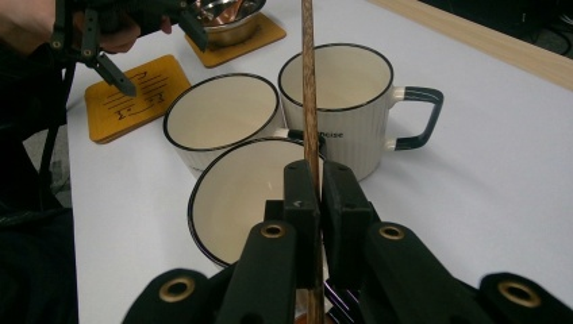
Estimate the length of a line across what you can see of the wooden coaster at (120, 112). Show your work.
Actual size: about 14.1 cm
Edge pixels: (88, 119), (183, 72)
Size in pixels = sqrt((183 - 88)^2 + (119 - 72)^2) = 106 px
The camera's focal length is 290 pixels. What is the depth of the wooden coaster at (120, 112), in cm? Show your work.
Distance from the camera = focal length * actual size / size in pixels = 290 * 14.1 / 106 = 38.6 cm
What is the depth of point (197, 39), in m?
0.32
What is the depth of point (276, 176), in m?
0.21
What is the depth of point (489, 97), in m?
0.32
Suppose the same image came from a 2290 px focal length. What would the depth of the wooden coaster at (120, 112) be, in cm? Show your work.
Distance from the camera = focal length * actual size / size in pixels = 2290 * 14.1 / 106 = 304.6 cm
